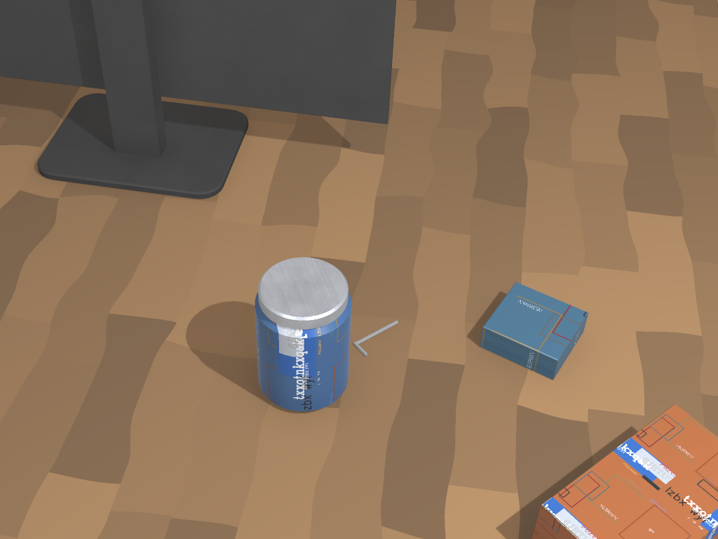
Input: I'd like the distance from the camera to the jar near column 303, row 333. Answer in centimetres. Reply in plain English.
Output: About 86.7cm.
Input: How far is the surface at column 657, row 308 from me, looking through this camera (centimetres)? Reply in plain English.
Output: 105.7cm, roughly.
Input: I'd like the distance from the camera to the surface at column 418, row 486. Answer in centimetres. Reply in plain English.
Output: Estimated at 88.6cm.
Input: Estimate the true distance between the surface at column 80, row 31 and the box near column 533, row 330. Answer in centimetres. Reply in plain English.
Output: It's about 59.1cm.
Input: How far away from the viewer does the monitor near column 191, row 64 sit (centimetres)? Reply in plain English.
Output: I'd estimate 113.2cm.
Input: Distance to the surface at column 530, row 83 exceeds distance to the surface at column 456, row 227 by how much (centimetres)? Reply in plain English.
Output: By about 21.8cm.
Input: Tell me how far into the scene the surface at column 80, row 31 sits, measured from the camera. Answer in centimetres. Reply in plain English.
Output: Around 112.7cm.
Input: nearer the camera? the surface at column 494, row 232 or the surface at column 19, row 362
Reply in plain English.
Output: It's the surface at column 19, row 362.
